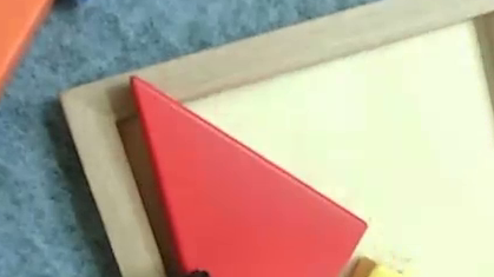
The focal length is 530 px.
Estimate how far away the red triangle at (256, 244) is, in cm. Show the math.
True span ≈ 4.4 cm
Edges: (180, 264), (358, 218)
Span in the image = √((358 - 180)² + (264 - 218)²) = 184 px
Distance from the camera = focal length × true span / span in the image = 530 × 4.4 / 184 = 12.7 cm
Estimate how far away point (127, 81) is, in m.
0.12
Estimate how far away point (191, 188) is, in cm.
11.8
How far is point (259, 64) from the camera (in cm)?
12.5
